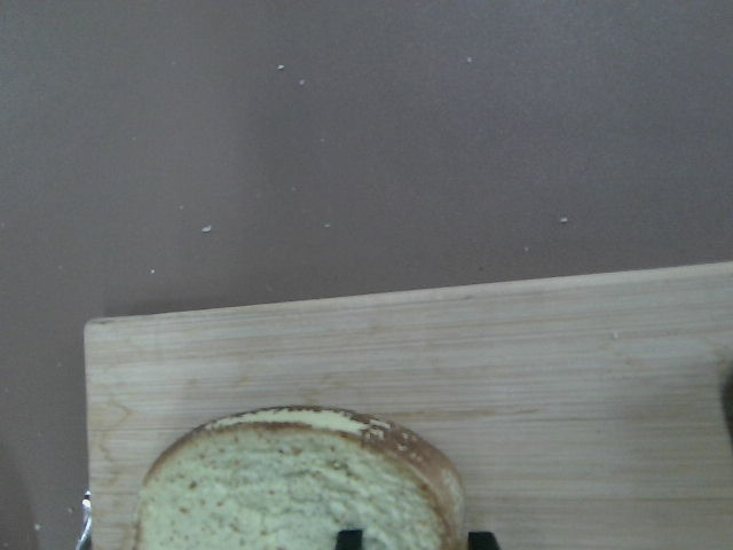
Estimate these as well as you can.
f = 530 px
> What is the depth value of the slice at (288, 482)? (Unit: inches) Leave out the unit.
5.9
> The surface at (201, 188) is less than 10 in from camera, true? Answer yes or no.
Yes
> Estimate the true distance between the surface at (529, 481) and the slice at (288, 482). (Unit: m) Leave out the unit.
0.070
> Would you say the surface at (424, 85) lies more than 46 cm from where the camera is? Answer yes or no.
No
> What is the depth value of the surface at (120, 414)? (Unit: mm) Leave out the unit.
191
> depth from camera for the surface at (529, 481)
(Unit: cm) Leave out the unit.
15.5
